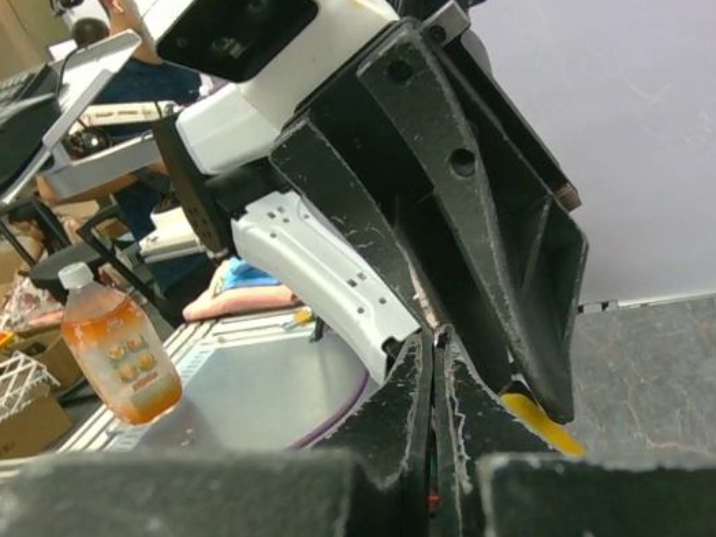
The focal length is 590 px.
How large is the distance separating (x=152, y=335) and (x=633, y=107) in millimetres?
601

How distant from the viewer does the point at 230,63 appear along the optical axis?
0.608 ft

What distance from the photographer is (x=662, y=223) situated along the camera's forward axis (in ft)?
2.106

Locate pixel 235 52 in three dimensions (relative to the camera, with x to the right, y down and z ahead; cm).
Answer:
(-3.5, -6.4, 18.3)

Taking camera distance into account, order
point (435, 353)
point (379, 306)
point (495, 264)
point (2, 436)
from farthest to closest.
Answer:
point (2, 436) → point (379, 306) → point (495, 264) → point (435, 353)

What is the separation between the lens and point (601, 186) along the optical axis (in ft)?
2.116

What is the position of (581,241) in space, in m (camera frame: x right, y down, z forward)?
(0.082, -0.010, 0.207)

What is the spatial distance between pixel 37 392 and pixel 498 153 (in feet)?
8.780

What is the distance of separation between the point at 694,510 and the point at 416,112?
0.517 feet

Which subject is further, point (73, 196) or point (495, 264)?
point (73, 196)

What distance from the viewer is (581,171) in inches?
25.37

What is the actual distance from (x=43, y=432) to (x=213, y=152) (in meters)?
2.310

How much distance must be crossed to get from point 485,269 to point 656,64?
0.523 meters

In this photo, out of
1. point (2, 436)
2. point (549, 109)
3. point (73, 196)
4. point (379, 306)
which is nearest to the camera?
point (379, 306)

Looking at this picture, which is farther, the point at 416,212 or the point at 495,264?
the point at 416,212

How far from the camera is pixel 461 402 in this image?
9.6 centimetres

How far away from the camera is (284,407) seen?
682 mm

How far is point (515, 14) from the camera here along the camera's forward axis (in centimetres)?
58.9

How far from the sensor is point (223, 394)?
0.756m

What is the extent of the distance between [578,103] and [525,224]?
480 millimetres

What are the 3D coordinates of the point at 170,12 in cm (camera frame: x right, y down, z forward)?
(-5.0, -6.9, 16.8)

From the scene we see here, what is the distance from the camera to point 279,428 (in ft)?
2.135

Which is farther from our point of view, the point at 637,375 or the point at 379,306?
the point at 637,375
